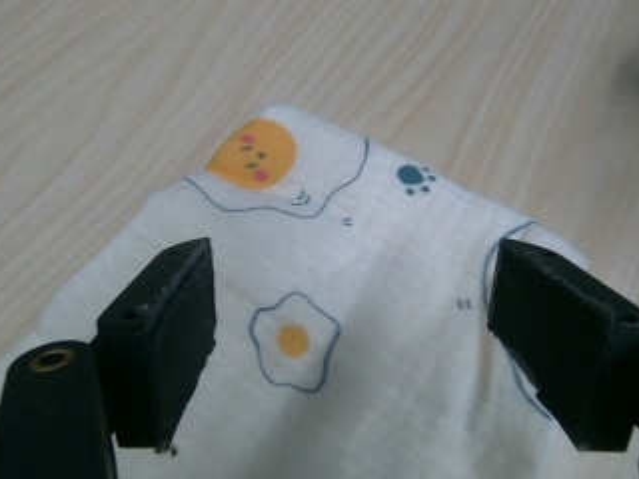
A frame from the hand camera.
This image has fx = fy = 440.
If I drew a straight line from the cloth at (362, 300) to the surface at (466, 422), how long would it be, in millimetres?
47 mm
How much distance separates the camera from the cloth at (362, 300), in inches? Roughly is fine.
6 in
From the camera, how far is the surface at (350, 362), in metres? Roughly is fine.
0.14 m
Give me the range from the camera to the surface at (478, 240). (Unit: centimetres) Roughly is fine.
16 cm
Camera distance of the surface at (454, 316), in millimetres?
144 mm
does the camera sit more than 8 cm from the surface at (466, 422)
yes
